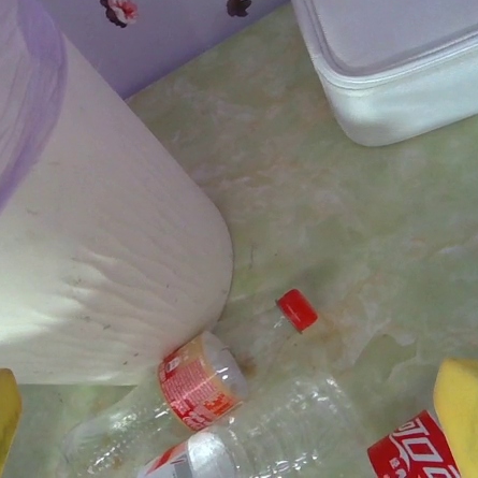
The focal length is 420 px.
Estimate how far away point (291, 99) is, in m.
0.451
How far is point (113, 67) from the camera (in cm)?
56.2
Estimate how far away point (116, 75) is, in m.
0.573
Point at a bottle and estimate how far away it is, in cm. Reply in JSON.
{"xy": [211, 373], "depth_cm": 30.5}
